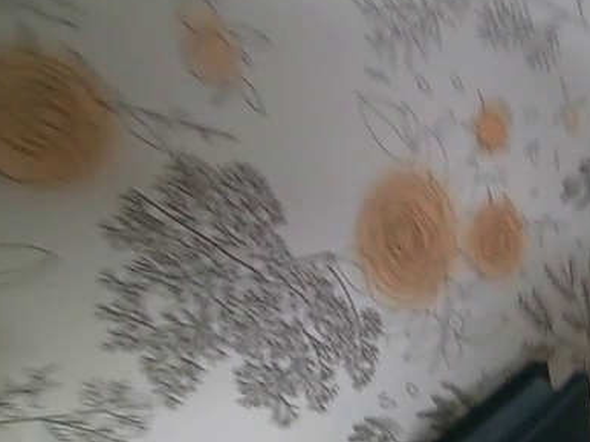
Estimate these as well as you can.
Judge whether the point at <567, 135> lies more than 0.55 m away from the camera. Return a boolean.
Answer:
False
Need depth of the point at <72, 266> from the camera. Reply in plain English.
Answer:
It's about 0.128 m away.
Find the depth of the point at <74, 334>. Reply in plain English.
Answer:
Around 0.127 m.
